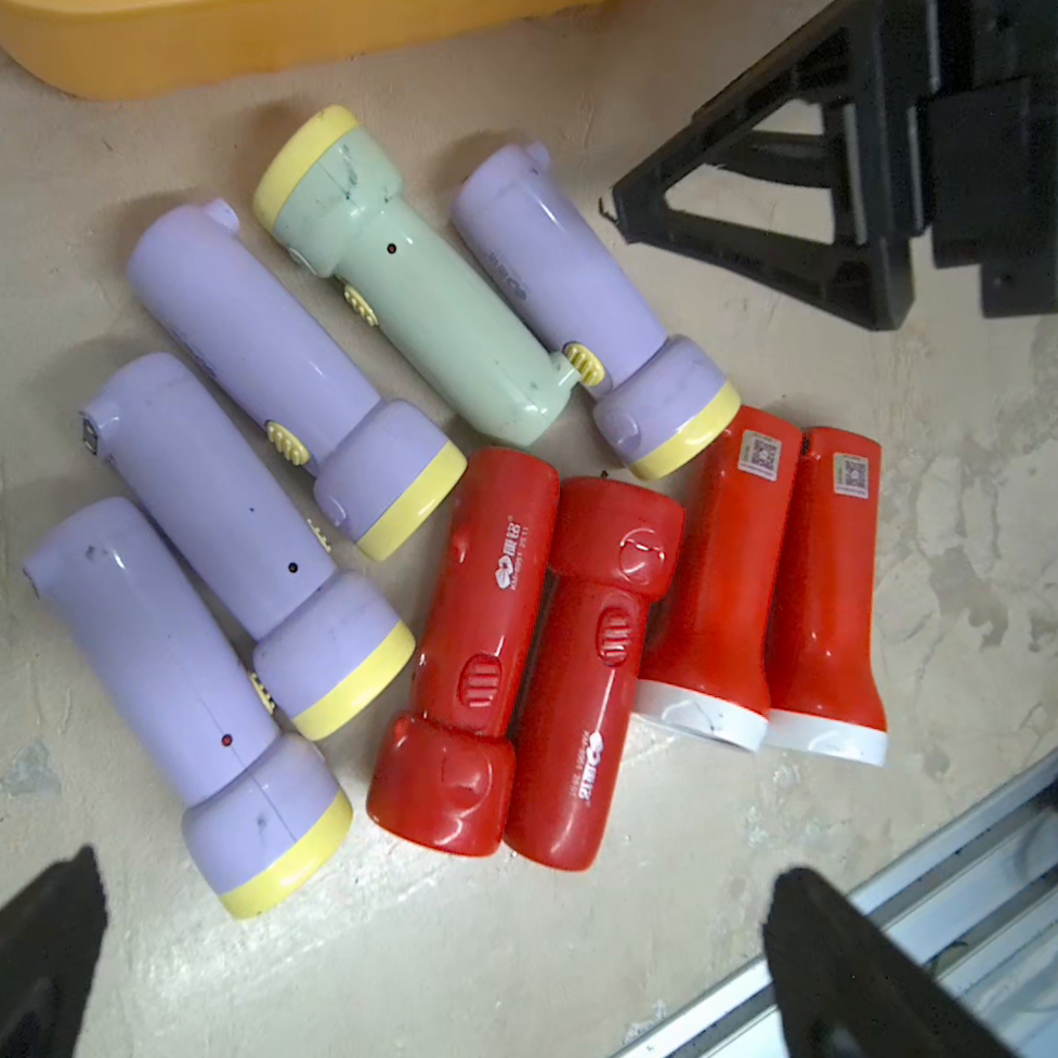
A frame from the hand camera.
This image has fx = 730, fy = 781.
Need depth of the lilac flashlight near (268, 807) from the camera. Answer: 20.5 cm
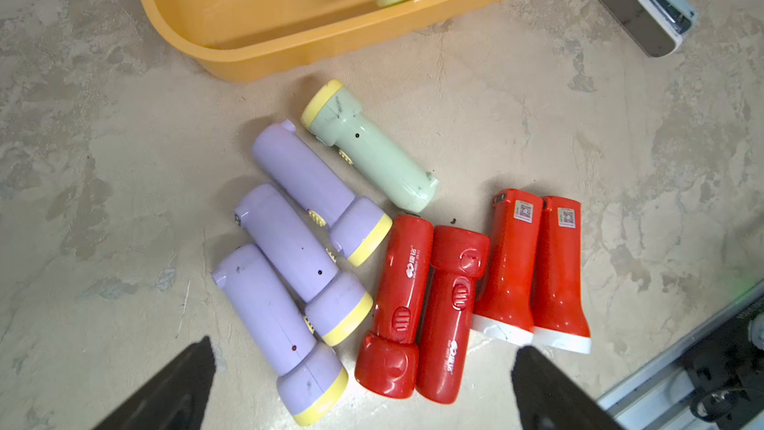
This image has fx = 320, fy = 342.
Need depth of the red flashlight near (459, 246) from the camera. Answer: 24.6 cm
